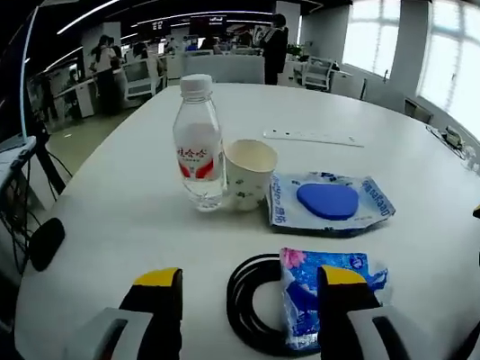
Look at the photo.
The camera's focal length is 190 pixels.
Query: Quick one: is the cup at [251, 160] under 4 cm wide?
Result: no
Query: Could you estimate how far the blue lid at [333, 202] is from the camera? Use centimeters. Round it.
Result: Close to 27 cm.
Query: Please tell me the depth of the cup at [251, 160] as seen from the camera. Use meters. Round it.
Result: 0.25 m.
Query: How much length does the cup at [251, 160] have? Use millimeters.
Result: Roughly 94 mm at its longest.
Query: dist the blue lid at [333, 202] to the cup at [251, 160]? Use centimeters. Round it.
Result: Just about 14 cm.
